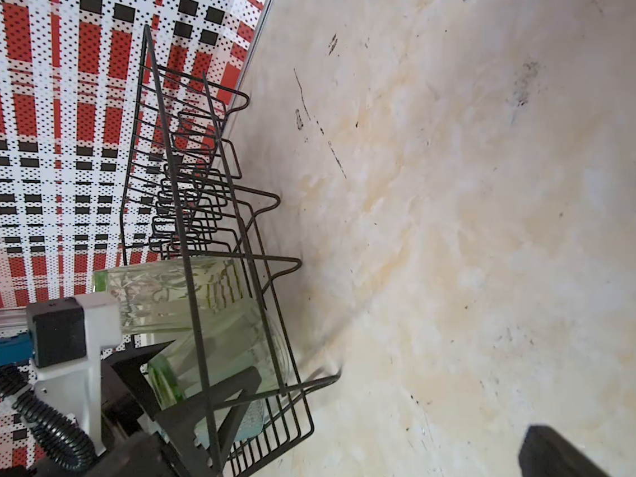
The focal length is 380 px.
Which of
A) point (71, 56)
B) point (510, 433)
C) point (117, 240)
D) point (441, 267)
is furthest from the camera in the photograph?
point (117, 240)

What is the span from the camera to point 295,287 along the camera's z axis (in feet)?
1.264

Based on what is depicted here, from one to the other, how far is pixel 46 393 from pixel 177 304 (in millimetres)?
166

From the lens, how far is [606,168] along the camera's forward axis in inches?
6.16

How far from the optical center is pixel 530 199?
18.4 centimetres

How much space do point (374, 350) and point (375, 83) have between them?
18.9cm

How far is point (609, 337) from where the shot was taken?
15.4 cm

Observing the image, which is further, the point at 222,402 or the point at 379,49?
the point at 379,49

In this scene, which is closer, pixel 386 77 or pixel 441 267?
pixel 441 267

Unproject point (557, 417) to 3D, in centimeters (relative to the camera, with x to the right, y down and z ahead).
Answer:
(11.5, 8.0, 17.2)

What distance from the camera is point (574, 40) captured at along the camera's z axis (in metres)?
0.167

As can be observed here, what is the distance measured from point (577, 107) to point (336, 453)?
0.300 meters

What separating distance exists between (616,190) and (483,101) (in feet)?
0.272

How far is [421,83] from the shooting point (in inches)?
9.69

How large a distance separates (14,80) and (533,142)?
0.589m

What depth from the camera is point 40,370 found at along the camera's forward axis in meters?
0.225

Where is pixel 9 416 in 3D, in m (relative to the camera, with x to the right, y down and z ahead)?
(-0.613, 0.333, 0.787)

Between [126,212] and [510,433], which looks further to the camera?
[126,212]

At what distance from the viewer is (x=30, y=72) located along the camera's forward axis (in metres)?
0.493

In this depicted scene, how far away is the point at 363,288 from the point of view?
29.5 cm

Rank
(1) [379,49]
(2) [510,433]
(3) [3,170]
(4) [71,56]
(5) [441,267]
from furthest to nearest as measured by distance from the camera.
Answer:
(3) [3,170] > (4) [71,56] > (1) [379,49] > (5) [441,267] > (2) [510,433]

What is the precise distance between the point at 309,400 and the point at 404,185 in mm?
219

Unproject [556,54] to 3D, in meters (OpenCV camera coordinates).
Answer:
(0.114, -0.082, 0.175)
